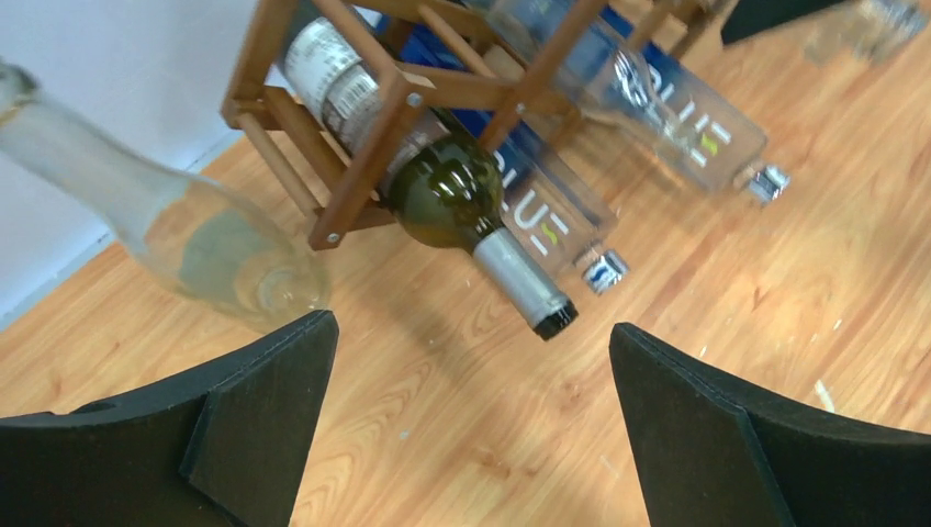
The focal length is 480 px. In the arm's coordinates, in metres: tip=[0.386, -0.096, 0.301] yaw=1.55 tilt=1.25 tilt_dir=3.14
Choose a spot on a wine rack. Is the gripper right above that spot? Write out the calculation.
Wine rack: pixel (418, 87)
Where the gripper would land: (493, 410)
Gap right in the image ≈ -0.032 m
Gap up in the image ≈ 0.134 m
Image right, in the arm's axes = (cos(yaw), sin(yaw)) = (cos(1.55), sin(1.55)) = (0.021, 1.000)
Image up, in the arm's axes = (-sin(yaw), cos(yaw)) = (-1.000, 0.021)
Move = gap right × image right + gap up × image up = -0.032 × (0.021, 1.000) + 0.134 × (-1.000, 0.021) = (-0.135, -0.029) m
Target = tip + move = (0.386, -0.096) + (-0.135, -0.029) = (0.251, -0.125) m
Length of the move = √((-0.135)² + (-0.029)²) = 0.138 m
Lined up (within 0.02 m)? 0.138 ≥ 0.02, so no
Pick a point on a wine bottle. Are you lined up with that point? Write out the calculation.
Wine bottle: pixel (202, 238)
Where the gripper would land: (493, 410)
Gap right in the image ≈ -0.171 m
Gap up in the image ≈ 0.081 m
Image right, in the arm's axes = (cos(yaw), sin(yaw)) = (cos(1.55), sin(1.55)) = (0.021, 1.000)
Image up, in the arm's axes = (-sin(yaw), cos(yaw)) = (-1.000, 0.021)
Move = gap right × image right + gap up × image up = -0.171 × (0.021, 1.000) + 0.081 × (-1.000, 0.021) = (-0.085, -0.169) m
Target = tip + move = (0.386, -0.096) + (-0.085, -0.169) = (0.301, -0.265) m
Length of the move = √((-0.085)² + (-0.169)²) = 0.189 m
Lined up (within 0.02 m)? 0.189 ≥ 0.02, so no
